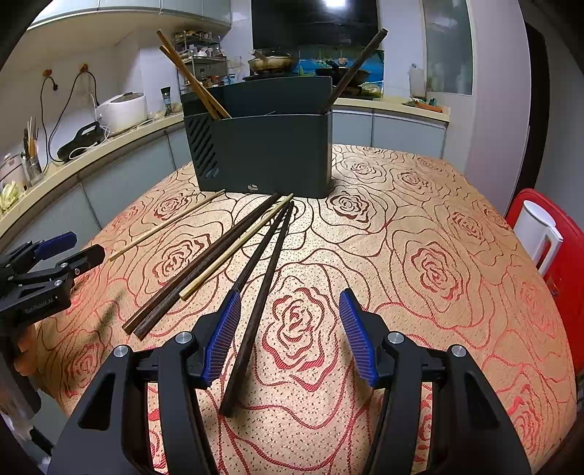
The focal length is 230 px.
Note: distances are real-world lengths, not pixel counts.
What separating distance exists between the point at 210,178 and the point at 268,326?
25.9 centimetres

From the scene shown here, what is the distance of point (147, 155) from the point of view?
0.693 m

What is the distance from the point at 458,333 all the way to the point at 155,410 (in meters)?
0.228

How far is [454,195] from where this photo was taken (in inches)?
12.16

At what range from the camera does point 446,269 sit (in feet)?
0.606

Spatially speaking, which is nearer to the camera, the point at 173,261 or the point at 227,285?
the point at 227,285

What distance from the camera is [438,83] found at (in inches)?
33.09

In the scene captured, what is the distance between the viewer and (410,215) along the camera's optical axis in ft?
0.856

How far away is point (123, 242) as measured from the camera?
0.247 metres

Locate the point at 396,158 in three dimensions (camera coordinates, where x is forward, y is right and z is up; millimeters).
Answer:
(446, 241, 183)

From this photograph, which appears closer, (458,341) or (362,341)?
(362,341)

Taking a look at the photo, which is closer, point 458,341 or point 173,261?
point 458,341

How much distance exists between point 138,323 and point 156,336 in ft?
0.077

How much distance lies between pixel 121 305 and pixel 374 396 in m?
0.226

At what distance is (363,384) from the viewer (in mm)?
115

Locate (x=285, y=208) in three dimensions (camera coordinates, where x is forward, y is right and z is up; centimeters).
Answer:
(28.4, -0.6, 4.0)

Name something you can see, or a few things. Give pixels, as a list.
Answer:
- white jug (540, 230)
- red chair (562, 256)

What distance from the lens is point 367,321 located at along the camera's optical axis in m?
0.090
